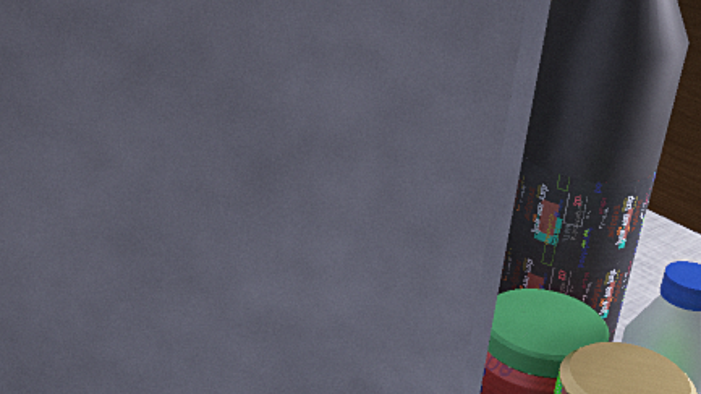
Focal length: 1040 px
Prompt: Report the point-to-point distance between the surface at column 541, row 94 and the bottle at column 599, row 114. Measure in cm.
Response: Just about 3.8cm.

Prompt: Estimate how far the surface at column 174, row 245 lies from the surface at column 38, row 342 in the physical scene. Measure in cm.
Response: Approximately 7.2cm.

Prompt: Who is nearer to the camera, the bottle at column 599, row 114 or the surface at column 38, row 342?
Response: The surface at column 38, row 342 is nearer.

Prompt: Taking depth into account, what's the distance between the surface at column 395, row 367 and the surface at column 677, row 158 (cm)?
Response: 240.0cm

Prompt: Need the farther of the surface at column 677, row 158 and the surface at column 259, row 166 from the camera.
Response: The surface at column 677, row 158.

